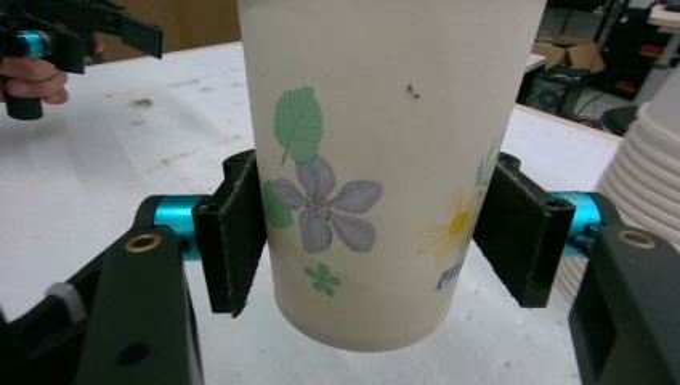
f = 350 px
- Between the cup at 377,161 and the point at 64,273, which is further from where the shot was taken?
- the point at 64,273
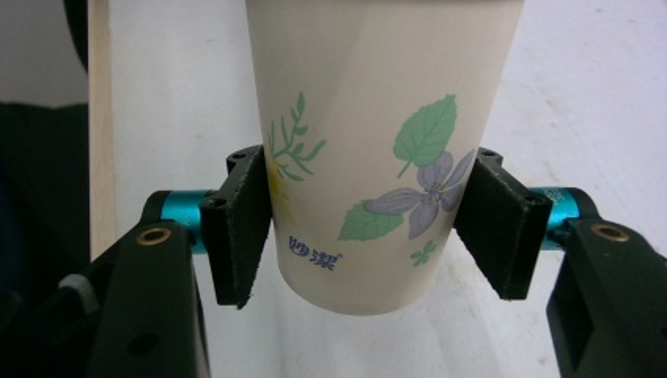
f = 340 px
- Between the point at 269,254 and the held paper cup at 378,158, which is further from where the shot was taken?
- the point at 269,254
